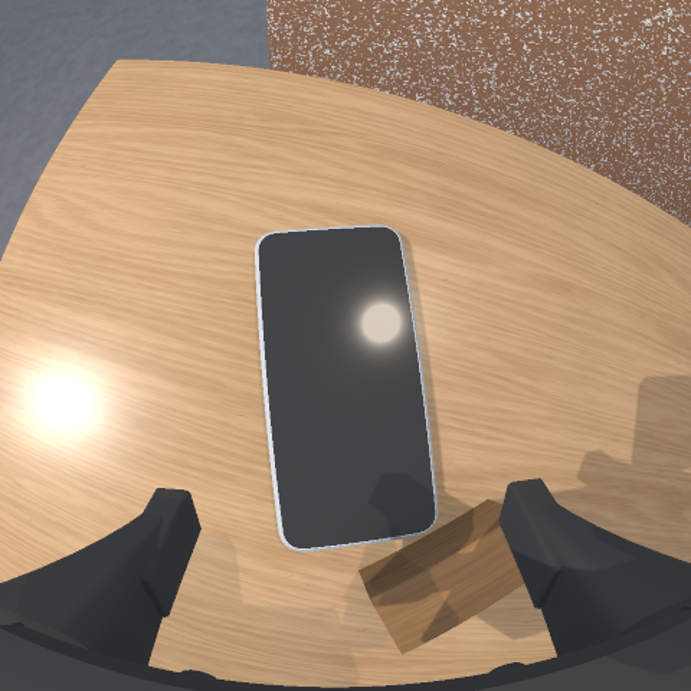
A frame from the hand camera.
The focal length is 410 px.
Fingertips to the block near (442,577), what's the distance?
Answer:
The gap is 3.0 inches.
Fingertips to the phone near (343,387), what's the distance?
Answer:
The gap is 3.3 inches.
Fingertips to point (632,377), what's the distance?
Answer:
The gap is 7.9 inches.
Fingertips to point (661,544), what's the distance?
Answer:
The gap is 9.2 inches.
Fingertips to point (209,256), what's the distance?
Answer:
The gap is 5.6 inches.
